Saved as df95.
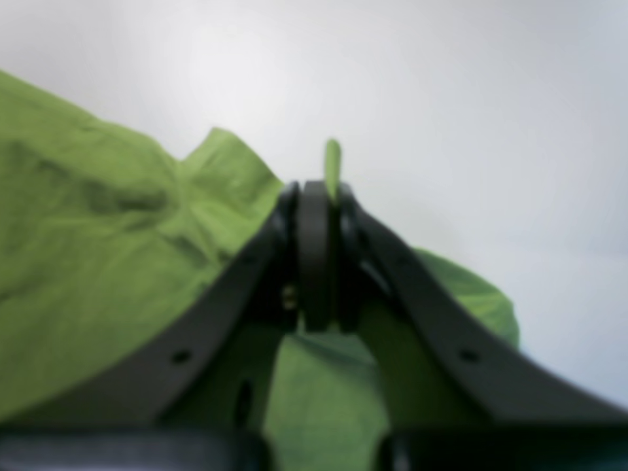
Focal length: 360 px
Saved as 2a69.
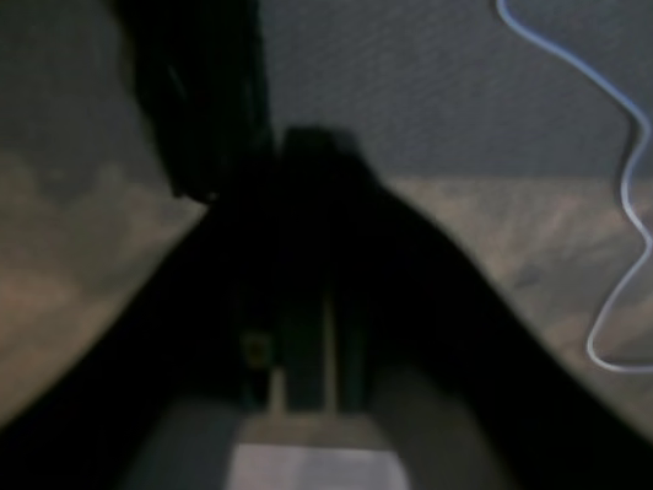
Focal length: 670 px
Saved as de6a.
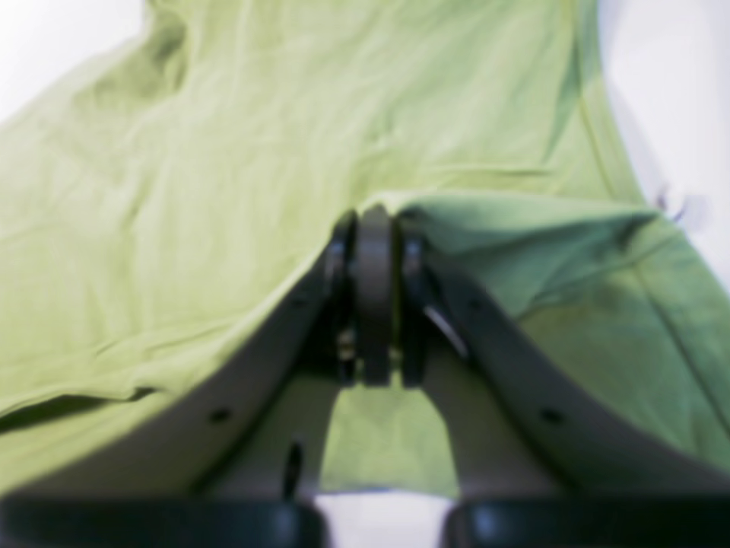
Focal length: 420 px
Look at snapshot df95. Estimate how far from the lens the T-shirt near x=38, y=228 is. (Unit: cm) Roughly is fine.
20 cm

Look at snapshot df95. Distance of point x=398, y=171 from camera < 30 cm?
yep

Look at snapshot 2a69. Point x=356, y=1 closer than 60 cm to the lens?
yep

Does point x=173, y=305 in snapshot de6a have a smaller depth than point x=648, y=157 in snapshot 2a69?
yep

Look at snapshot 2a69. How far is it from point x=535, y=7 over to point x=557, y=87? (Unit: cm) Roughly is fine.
6 cm

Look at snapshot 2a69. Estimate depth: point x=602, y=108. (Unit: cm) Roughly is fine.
43 cm

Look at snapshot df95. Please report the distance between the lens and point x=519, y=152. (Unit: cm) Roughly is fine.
17 cm

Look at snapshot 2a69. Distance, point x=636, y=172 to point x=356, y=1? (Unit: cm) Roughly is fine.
24 cm

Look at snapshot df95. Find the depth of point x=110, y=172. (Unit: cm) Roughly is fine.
19 cm

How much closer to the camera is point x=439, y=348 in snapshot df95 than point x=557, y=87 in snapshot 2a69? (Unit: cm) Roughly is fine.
36 cm

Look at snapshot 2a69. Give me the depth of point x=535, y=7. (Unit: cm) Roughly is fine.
39 cm

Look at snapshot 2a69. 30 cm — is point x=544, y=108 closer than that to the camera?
nope

